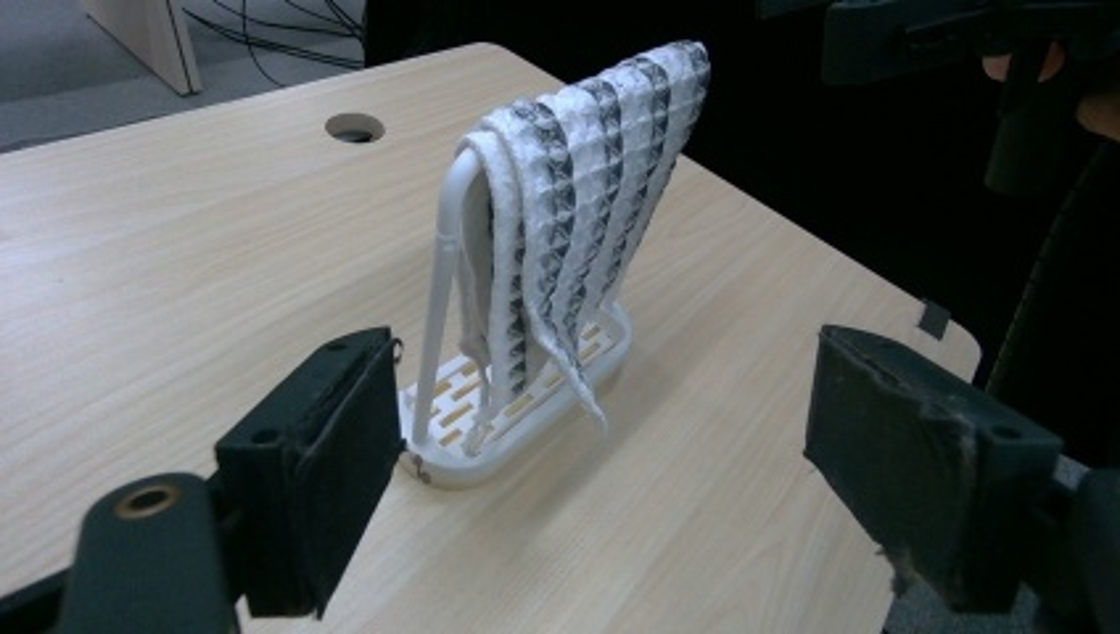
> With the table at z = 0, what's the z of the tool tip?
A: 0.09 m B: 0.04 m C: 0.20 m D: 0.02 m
C
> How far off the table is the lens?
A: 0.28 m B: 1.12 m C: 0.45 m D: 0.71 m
A
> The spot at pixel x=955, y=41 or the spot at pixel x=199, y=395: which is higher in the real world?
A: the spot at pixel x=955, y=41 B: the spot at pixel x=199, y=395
A
